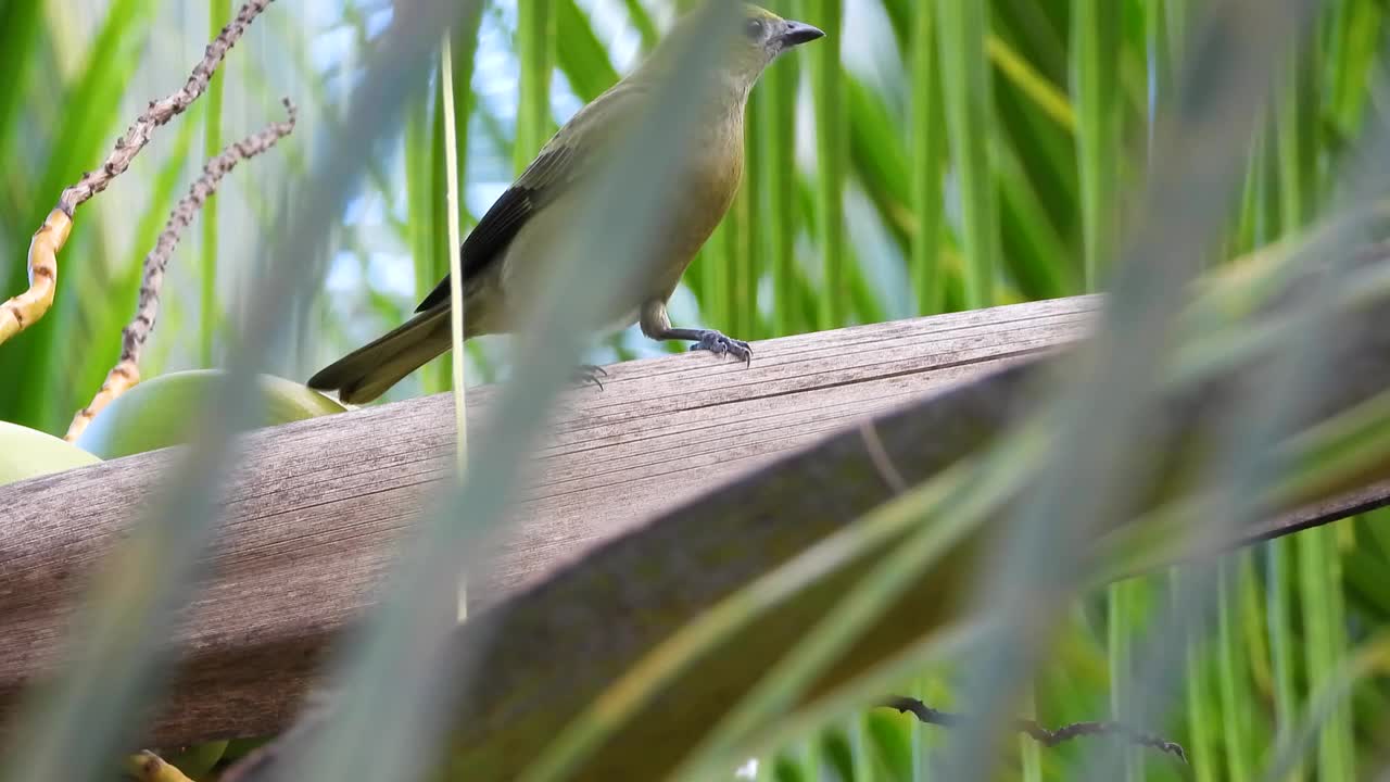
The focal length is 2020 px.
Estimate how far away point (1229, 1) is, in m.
0.331
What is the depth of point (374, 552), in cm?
54.7
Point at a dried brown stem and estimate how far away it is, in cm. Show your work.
Position in the image: (162, 262)
Edge pixels: (70, 440), (287, 98)
Size in pixels = sqrt((287 - 70)^2 + (440 - 98)^2) = 405 px
Actual size ≈ 12.2 cm
Distance from the camera = focal length * actual size / size in pixels = 2020 * 12.2 / 405 = 60.8 cm
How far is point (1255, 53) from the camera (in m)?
0.327
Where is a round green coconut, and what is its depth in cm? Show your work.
Position in the image: (181, 408)
Edge pixels: (78, 439), (345, 408)
Size in pixels = sqrt((345 - 78)^2 + (439 - 408)^2) = 269 px
Actual size ≈ 7.8 cm
Distance from the camera = focal length * actual size / size in pixels = 2020 * 7.8 / 269 = 58.6 cm
